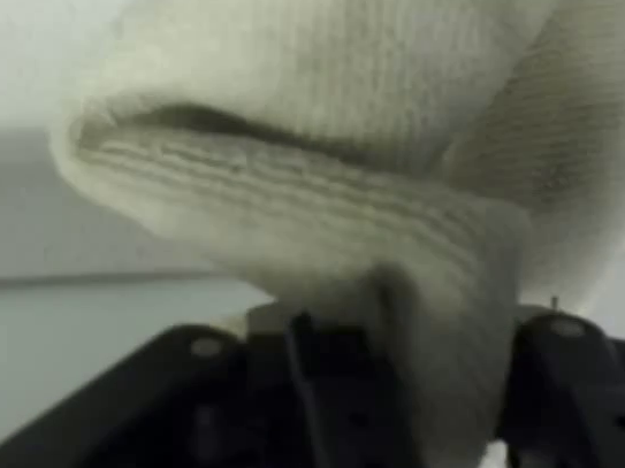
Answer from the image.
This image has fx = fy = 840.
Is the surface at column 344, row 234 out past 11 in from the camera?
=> No
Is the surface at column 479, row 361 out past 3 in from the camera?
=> Yes
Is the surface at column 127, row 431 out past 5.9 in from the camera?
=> No
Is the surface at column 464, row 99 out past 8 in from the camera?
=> No
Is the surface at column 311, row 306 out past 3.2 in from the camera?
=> Yes
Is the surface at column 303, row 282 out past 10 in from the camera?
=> No
